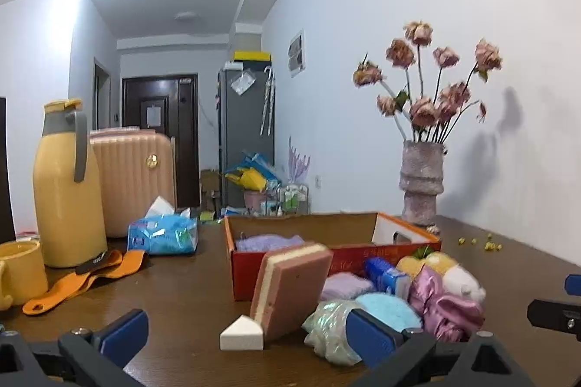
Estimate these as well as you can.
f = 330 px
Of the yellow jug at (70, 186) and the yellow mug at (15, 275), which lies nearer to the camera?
the yellow mug

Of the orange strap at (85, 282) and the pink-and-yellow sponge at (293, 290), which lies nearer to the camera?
the pink-and-yellow sponge

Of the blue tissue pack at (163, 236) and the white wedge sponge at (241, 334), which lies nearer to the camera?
the white wedge sponge

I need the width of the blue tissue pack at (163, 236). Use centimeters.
approx. 8.1 centimeters

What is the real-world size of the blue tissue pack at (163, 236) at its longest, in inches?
approx. 5.4 inches

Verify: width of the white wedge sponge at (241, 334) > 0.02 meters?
yes

